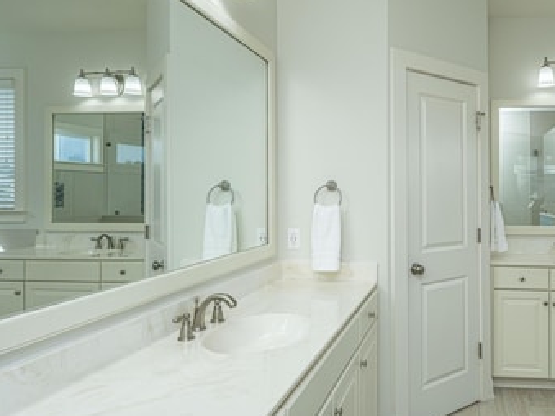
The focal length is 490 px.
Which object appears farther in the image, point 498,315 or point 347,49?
point 498,315

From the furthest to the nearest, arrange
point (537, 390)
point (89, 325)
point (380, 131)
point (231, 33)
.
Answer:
point (537, 390), point (380, 131), point (231, 33), point (89, 325)

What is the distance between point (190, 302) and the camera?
6.09 ft

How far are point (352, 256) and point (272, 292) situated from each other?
0.54 m

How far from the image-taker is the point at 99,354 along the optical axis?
1.38 metres

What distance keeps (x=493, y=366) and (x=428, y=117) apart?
1.83m

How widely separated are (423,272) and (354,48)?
1314 millimetres

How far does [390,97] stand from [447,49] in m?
0.63

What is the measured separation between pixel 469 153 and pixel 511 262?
0.87 metres

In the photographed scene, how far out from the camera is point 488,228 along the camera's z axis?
10.2 ft

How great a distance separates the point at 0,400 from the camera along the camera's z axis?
1.10 meters

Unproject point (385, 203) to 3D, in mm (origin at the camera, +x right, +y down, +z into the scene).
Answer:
(605, -23, 2630)

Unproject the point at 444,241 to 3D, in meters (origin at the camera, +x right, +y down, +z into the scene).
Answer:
(1.02, 0.20, 2.85)

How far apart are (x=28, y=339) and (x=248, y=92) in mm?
1599

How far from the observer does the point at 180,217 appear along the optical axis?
1823 millimetres

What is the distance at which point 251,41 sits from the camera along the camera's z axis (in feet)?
7.97

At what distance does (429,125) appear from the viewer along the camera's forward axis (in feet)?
9.10

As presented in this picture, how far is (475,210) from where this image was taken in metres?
3.03

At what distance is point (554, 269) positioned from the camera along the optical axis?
3.13 metres

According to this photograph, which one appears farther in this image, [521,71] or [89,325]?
[521,71]

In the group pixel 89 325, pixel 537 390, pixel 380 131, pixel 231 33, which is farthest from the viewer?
pixel 537 390

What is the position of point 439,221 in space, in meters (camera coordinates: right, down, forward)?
(0.98, 0.08, 2.83)
